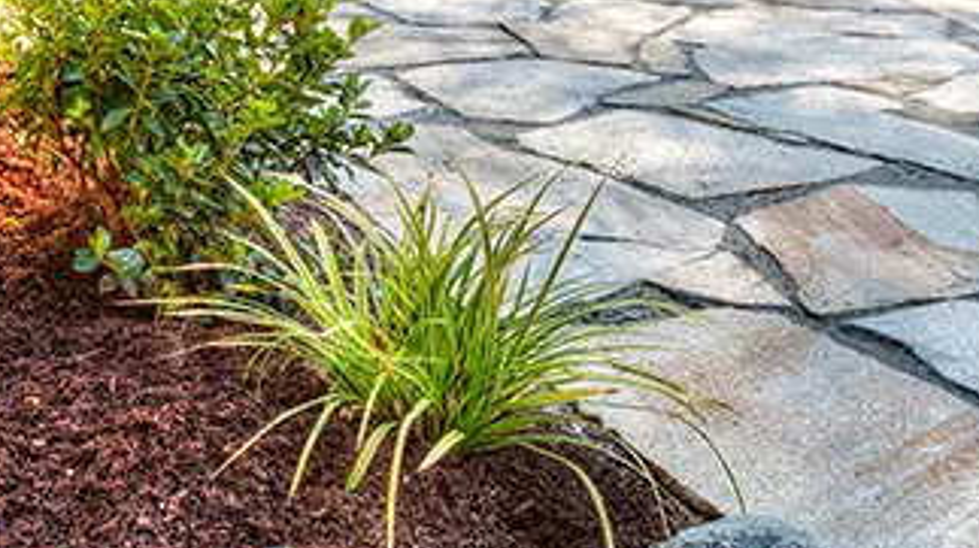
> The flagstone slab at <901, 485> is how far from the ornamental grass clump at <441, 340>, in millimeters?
470 mm
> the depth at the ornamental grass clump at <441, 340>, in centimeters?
153.5 cm
